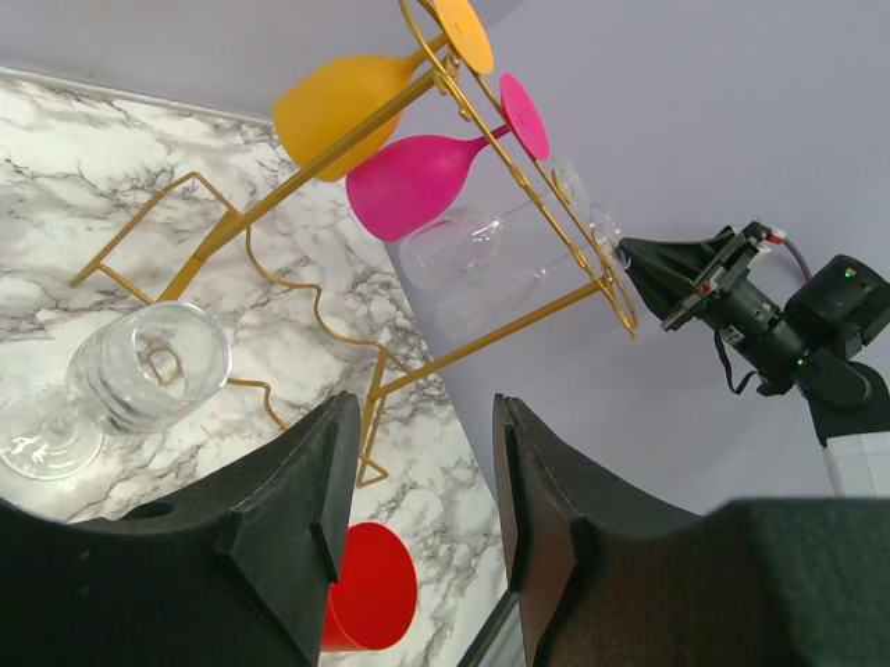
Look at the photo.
distance gripper fingertips→the gold rack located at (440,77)?
A: 25.3 centimetres
B: 46.5 centimetres
C: 13.7 centimetres
Answer:
A
